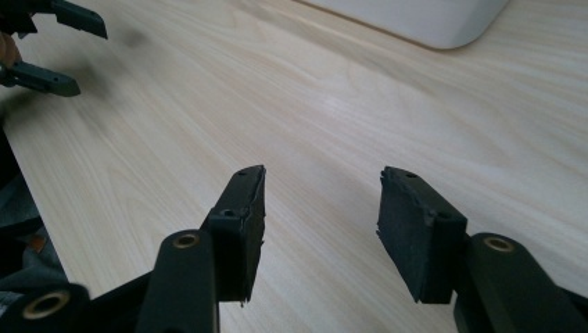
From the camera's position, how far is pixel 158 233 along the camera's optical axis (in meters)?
0.209

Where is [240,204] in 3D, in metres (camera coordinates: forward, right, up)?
(0.078, -0.014, -0.010)

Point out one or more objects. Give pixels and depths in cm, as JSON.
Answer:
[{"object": "container", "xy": [422, 18], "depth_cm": 19.5}]

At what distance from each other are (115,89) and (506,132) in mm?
325

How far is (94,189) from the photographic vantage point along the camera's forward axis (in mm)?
248

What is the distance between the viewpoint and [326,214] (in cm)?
17.6

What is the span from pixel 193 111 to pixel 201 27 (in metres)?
0.100

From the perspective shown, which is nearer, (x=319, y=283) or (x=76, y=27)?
(x=319, y=283)

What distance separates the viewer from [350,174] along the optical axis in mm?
181

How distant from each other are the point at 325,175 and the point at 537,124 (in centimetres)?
11.6

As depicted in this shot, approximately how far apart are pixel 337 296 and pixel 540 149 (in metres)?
0.128

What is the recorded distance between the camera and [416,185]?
0.280ft

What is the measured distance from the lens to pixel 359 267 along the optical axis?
159 mm

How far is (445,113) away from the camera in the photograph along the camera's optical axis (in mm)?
177

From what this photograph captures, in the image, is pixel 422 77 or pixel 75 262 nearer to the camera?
pixel 422 77

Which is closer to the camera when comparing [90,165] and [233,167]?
[233,167]

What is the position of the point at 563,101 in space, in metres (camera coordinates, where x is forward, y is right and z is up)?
(0.158, 0.143, 0.034)

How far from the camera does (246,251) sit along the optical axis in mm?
74
